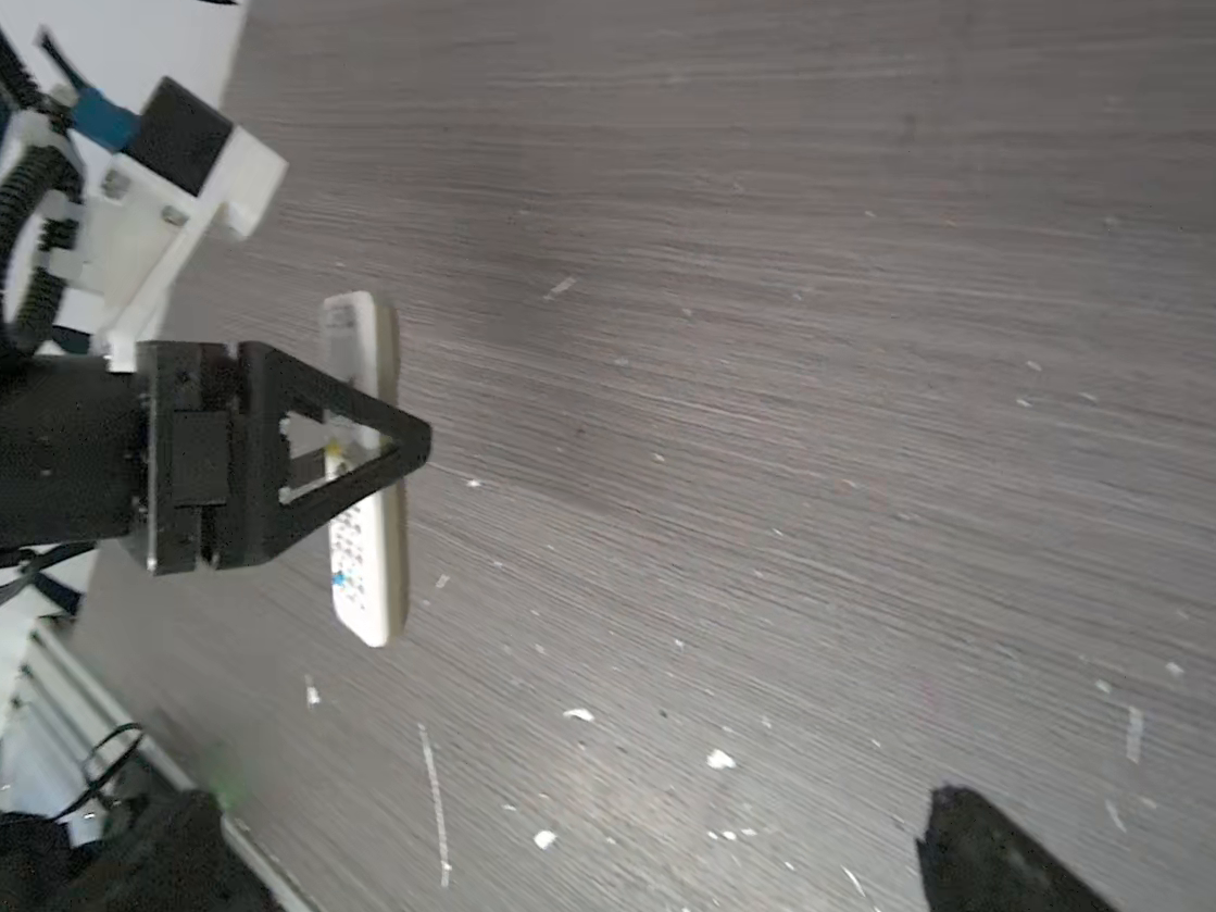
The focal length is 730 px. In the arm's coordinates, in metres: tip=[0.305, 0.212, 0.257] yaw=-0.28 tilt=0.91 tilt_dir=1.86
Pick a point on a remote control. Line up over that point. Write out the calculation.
Remote control: pixel (368, 589)
Going straight down, the gripper lands at: (923, 684)
Gap right in the image ≈ -0.177 m
Gap up in the image ≈ 0.037 m
Image right, in the arm's axes = (cos(yaw), sin(yaw)) = (cos(-0.28), sin(-0.28)) = (0.961, -0.276)
Image up, in the arm's axes = (-sin(yaw), cos(yaw)) = (0.276, 0.961)
Move = gap right × image right + gap up × image up = -0.177 × (0.961, -0.276) + 0.037 × (0.276, 0.961) = (-0.160, 0.084) m
Target = tip + move = (0.305, 0.212) + (-0.160, 0.084) = (0.145, 0.296) m
Distance to move = √((-0.160)² + 0.084²) = 0.181 m
Lined up before moving (within 0.02 m)? 0.181 ≥ 0.02, so no
